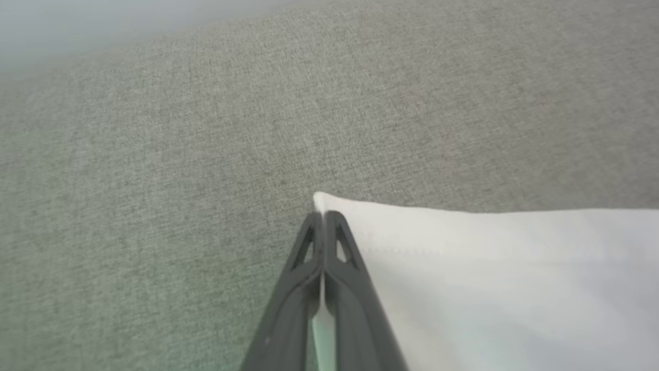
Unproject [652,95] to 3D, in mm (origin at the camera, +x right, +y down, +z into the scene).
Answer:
(143, -40, 141)

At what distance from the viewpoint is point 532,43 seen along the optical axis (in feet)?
0.50

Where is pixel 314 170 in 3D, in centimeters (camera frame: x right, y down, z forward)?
(-0.6, -0.5, 11.6)

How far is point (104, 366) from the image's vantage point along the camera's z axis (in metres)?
0.08

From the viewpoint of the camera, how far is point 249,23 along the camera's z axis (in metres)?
0.16

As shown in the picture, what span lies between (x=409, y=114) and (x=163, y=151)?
96 mm

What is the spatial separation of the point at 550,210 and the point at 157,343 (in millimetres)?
137

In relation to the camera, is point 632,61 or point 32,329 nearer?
point 32,329

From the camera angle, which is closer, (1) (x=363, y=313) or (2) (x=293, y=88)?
(1) (x=363, y=313)

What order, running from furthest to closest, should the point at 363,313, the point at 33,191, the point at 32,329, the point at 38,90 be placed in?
the point at 38,90
the point at 33,191
the point at 32,329
the point at 363,313

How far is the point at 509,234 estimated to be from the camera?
10.9 centimetres

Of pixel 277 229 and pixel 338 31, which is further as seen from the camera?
pixel 338 31

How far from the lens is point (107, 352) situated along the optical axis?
0.281ft

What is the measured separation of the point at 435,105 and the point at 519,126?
0.110ft

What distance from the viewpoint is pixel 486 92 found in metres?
0.14

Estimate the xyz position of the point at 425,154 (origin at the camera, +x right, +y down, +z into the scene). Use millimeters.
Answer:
(36, -11, 121)

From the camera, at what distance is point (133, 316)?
90mm

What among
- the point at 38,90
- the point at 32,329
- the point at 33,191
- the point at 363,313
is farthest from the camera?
the point at 38,90

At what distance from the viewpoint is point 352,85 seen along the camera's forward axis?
13.8 centimetres

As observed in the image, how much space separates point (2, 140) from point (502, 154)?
199mm

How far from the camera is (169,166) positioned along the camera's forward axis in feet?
0.38

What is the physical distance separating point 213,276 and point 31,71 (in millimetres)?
140

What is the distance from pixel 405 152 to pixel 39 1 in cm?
30.9
